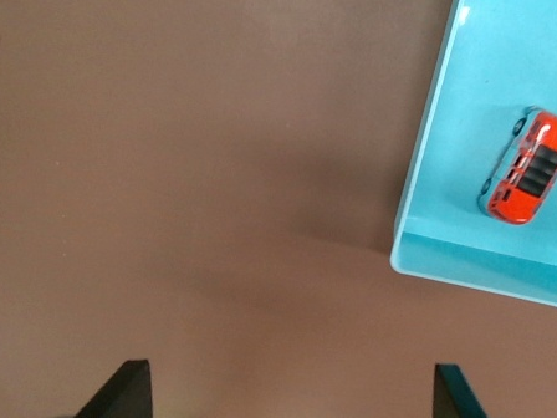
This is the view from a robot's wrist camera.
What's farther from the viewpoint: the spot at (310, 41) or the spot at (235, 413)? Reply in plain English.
The spot at (235, 413) is the more distant one.

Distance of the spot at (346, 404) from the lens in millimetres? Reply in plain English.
Roughly 636 mm.

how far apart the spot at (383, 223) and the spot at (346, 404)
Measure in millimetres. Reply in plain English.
Around 259 mm, point to point.

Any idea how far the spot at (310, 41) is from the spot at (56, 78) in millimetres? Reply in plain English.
Best guess: 293 mm.

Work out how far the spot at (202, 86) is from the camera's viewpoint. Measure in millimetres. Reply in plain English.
Its depth is about 544 mm.

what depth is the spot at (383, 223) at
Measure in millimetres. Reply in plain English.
It's about 555 mm away.

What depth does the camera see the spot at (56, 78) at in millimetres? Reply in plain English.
It's roughly 570 mm from the lens.

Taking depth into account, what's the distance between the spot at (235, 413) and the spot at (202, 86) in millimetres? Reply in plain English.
434 mm or so.

